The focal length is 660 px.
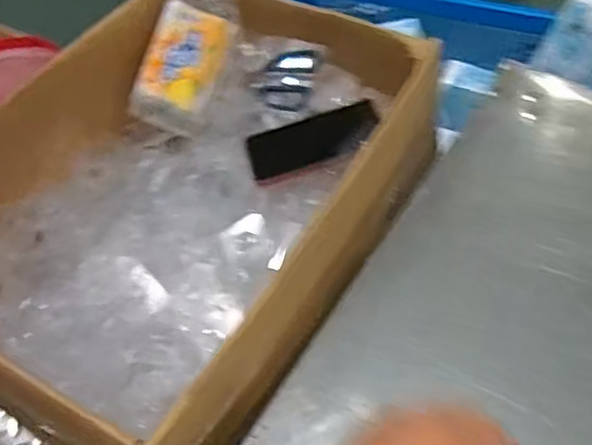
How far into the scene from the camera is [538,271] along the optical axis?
0.655 meters

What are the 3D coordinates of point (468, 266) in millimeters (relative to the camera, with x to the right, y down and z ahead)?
(173, 44, 661)

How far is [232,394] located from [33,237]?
36.3cm

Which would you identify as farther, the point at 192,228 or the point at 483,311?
the point at 192,228

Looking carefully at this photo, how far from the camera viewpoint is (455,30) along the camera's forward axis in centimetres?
144.9

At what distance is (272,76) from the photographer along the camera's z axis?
0.854 metres

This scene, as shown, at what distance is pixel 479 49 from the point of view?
1448 millimetres

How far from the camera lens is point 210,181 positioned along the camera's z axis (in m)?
0.816

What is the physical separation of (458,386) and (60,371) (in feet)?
1.294

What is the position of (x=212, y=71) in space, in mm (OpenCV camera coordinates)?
(-103, -185, 818)

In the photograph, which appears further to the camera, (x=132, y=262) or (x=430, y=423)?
(x=132, y=262)

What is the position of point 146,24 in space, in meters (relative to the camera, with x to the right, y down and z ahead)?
(-0.187, -0.246, 0.829)

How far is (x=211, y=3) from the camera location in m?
0.795

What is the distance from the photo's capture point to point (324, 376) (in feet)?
1.954

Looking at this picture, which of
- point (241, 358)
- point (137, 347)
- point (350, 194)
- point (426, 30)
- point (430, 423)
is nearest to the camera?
point (430, 423)

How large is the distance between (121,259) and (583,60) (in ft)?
3.106

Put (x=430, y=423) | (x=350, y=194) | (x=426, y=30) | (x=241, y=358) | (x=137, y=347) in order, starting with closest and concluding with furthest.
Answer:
(x=430, y=423) < (x=241, y=358) < (x=350, y=194) < (x=137, y=347) < (x=426, y=30)

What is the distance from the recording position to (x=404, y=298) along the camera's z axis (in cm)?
64.3

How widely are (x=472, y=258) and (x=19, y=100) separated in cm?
51.8

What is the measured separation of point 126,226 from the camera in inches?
29.22

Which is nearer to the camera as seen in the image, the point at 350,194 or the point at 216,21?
the point at 350,194

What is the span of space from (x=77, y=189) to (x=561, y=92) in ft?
1.989

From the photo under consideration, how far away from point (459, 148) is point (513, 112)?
0.262ft
